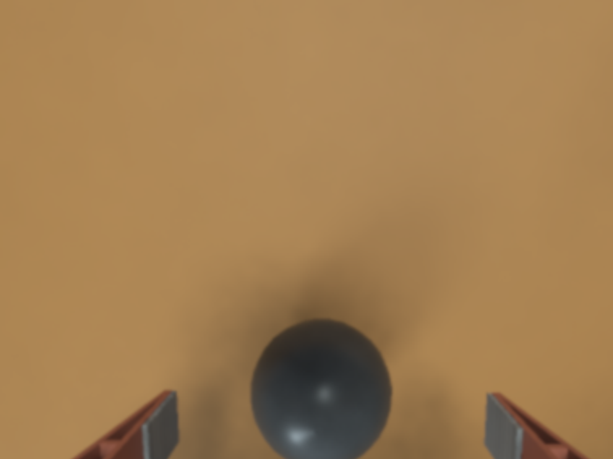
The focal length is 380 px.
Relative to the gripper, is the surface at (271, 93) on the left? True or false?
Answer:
True.
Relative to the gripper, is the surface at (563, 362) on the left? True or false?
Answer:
False.
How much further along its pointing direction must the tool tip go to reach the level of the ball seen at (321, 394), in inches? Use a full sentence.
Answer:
To be level with the ball seen at (321, 394), the gripper must still advance 0.4 inches.
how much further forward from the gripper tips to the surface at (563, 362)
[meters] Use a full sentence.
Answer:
Looking down the gripper's axis, the fingertips are behind the surface at (563, 362) by 0.063 meters.
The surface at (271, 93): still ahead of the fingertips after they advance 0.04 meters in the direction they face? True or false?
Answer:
True.
